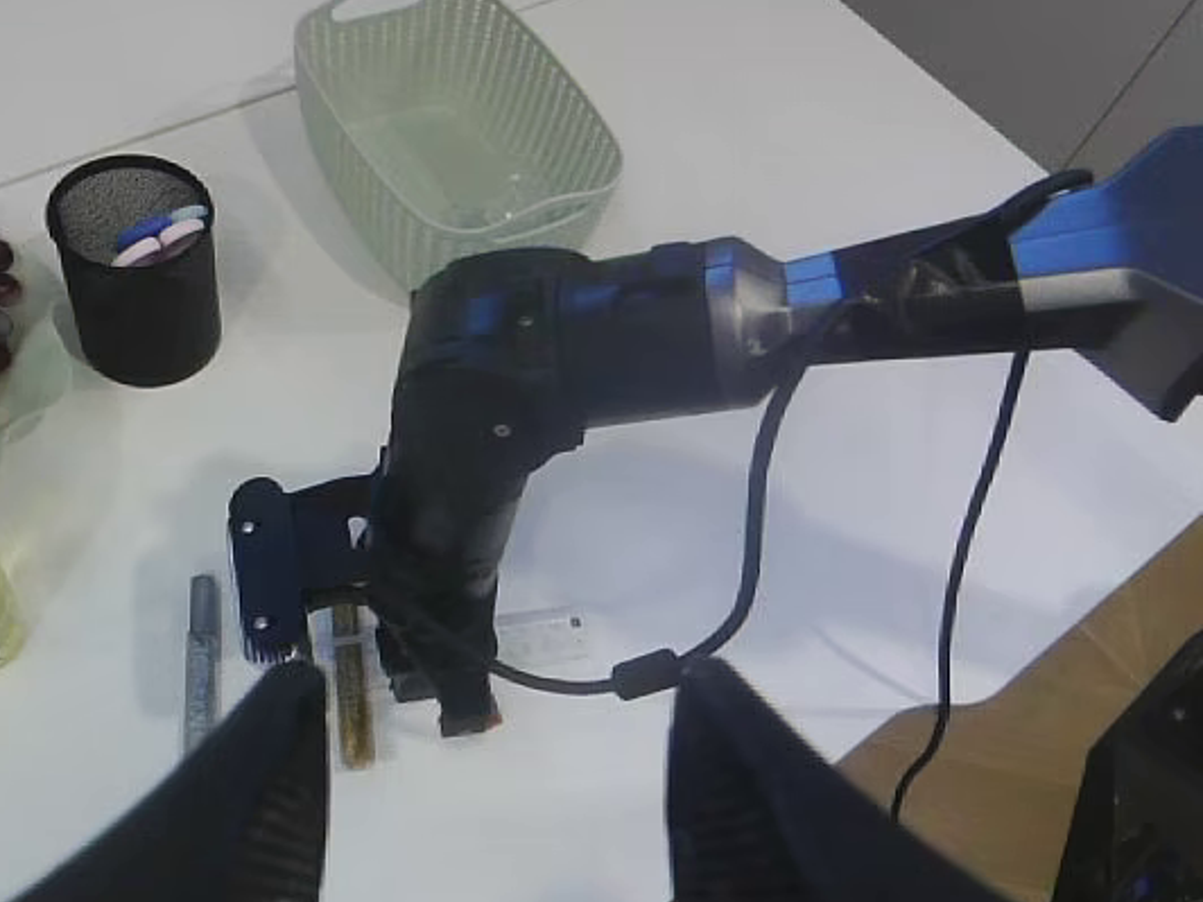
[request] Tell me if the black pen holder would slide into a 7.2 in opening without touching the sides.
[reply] Yep.
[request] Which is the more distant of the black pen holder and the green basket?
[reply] green basket
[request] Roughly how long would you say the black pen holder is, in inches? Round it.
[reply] 5
